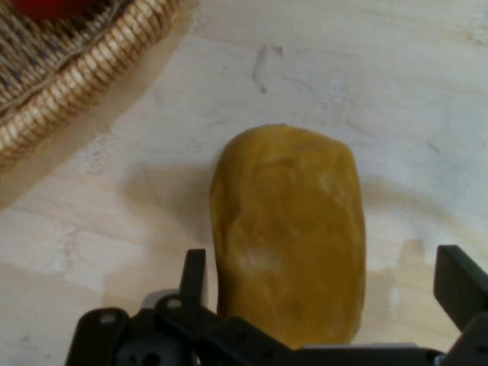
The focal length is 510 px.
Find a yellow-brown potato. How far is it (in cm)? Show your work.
Location: (285, 202)
Endpoints: (214, 241), (364, 230)
Size in pixels = sqrt((364 - 214)^2 + (241 - 230)^2) = 150 px
True size: about 5.2 cm
Distance from the camera = focal length * true size / size in pixels = 510 * 5.2 / 150 = 17.7 cm
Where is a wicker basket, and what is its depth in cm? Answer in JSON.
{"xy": [25, 74], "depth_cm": 22.8}
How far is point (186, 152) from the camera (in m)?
0.224
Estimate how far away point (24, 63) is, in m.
0.229
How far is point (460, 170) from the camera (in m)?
0.212
